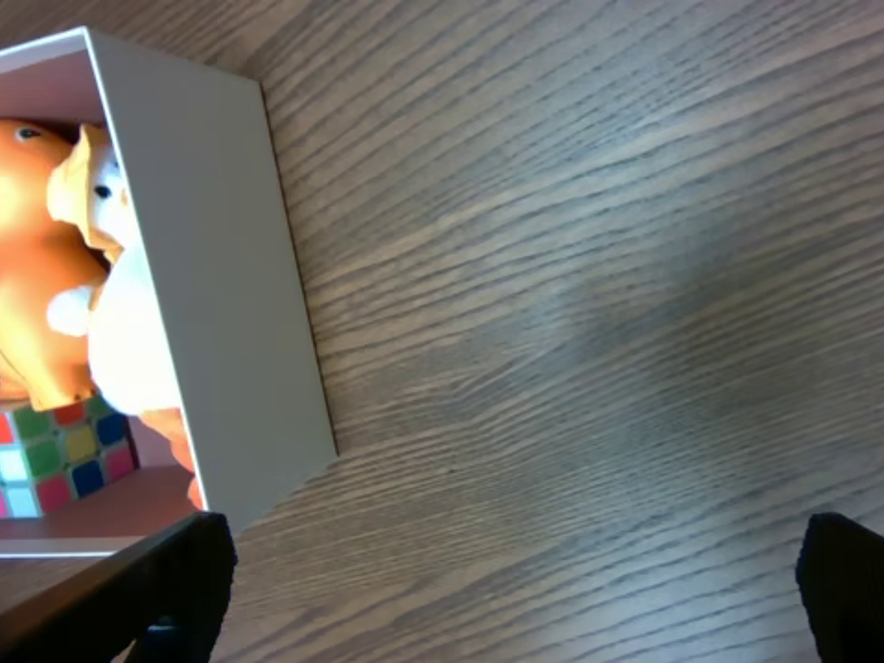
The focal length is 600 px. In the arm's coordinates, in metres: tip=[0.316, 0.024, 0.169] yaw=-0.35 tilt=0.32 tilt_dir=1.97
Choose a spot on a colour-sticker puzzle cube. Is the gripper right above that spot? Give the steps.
Colour-sticker puzzle cube: at (26, 459)
Going straight down, the gripper lands at: (598, 332)
Offset right in the image ≈ -0.266 m
Offset up in the image ≈ -0.065 m
Image right, in the arm's axes = (cos(yaw), sin(yaw)) = (cos(-0.35), sin(-0.35)) = (0.939, -0.343)
Image up, in the arm's axes = (-sin(yaw), cos(yaw)) = (0.343, 0.939)
Move = offset right × image right + offset up × image up = -0.266 × (0.939, -0.343) + (-0.065) × (0.343, 0.939) = (-0.272, 0.030) m
New position = tip + move = (0.316, 0.024) + (-0.272, 0.030) = (0.044, 0.054) m
Distance to move = √((-0.272)² + 0.030²) = 0.274 m
Lined up (within 0.02 m)? 0.274 ≥ 0.02, so no
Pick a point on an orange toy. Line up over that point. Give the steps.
Orange toy: at (23, 258)
Going straight down, the gripper lands at: (598, 332)
Offset right in the image ≈ -0.256 m
Offset up in the image ≈ 0.031 m
Image right, in the arm's axes = (cos(yaw), sin(yaw)) = (cos(-0.35), sin(-0.35)) = (0.939, -0.343)
Image up, in the arm's axes = (-sin(yaw), cos(yaw)) = (0.343, 0.939)
Move = offset right × image right + offset up × image up = -0.256 × (0.939, -0.343) + 0.031 × (0.343, 0.939) = (-0.230, 0.117) m
New position = tip + move = (0.316, 0.024) + (-0.230, 0.117) = (0.086, 0.141) m
Distance to move = √((-0.230)² + 0.117²) = 0.258 m
Lined up to begin with (within 0.02 m)? 0.258 ≥ 0.02, so no
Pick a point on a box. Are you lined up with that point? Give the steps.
Box: at (183, 111)
Going straight down, the gripper lands at: (598, 332)
Offset right in the image ≈ -0.157 m
Offset up in the image ≈ 0.090 m
Image right, in the arm's axes = (cos(yaw), sin(yaw)) = (cos(-0.35), sin(-0.35)) = (0.939, -0.343)
Image up, in the arm's axes = (-sin(yaw), cos(yaw)) = (0.343, 0.939)
Move = offset right × image right + offset up × image up = -0.157 × (0.939, -0.343) + 0.090 × (0.343, 0.939) = (-0.117, 0.138) m
New position = tip + move = (0.316, 0.024) + (-0.117, 0.138) = (0.199, 0.162) m
Distance to move = √((-0.117)² + 0.138²) = 0.181 m
Lined up (within 0.02 m)? 0.181 ≥ 0.02, so no
